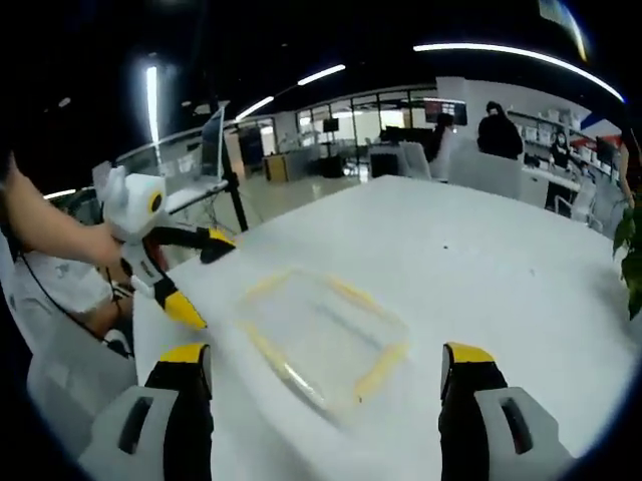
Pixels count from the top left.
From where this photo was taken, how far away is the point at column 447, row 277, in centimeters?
32.5 centimeters, roughly.
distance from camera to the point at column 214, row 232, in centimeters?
Close to 29.0 centimeters.
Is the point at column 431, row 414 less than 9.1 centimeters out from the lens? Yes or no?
no
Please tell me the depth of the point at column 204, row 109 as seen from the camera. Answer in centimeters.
Around 392.6 centimeters.
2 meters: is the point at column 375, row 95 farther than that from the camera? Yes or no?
yes
